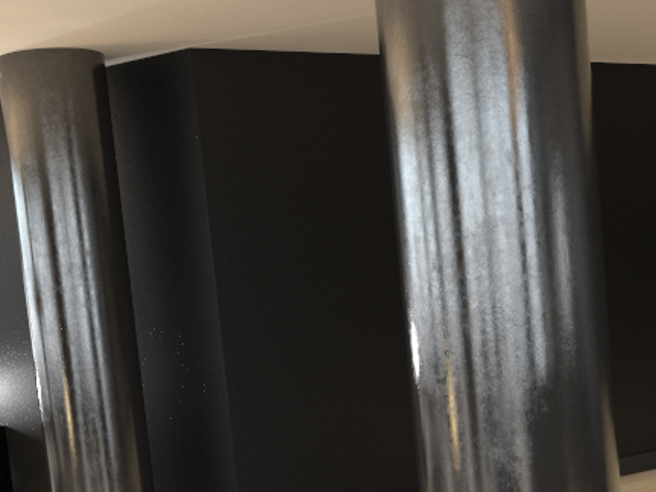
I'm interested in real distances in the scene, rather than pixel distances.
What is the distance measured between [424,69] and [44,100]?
155 inches

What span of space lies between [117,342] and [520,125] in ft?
13.4

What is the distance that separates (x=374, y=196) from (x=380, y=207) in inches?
2.8

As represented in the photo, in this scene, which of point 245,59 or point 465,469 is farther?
point 245,59

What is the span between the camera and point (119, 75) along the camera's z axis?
768cm

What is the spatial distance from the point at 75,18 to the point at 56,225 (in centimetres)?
112

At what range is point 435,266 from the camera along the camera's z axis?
355 centimetres

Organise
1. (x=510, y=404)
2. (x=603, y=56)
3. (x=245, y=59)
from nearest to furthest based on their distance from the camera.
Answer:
(x=510, y=404)
(x=245, y=59)
(x=603, y=56)

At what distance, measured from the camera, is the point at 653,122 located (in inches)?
362

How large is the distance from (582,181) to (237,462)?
409cm

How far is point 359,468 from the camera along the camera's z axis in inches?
304

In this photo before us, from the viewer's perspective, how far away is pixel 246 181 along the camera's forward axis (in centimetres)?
749

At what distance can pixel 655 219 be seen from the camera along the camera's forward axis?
30.0 feet

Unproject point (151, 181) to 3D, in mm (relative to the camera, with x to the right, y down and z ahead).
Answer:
(-961, -338, 7573)

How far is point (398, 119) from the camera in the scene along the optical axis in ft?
12.0

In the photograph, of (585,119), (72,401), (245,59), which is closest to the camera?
(585,119)

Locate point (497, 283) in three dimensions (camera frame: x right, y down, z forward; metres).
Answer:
(0.44, 0.09, 3.46)

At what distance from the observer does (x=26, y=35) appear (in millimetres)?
6785

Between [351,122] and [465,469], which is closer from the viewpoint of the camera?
[465,469]

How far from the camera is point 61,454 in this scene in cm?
708

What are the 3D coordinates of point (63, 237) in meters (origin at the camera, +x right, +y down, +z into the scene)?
(-1.35, -0.03, 7.08)

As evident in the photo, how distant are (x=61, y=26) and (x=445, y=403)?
3.75m
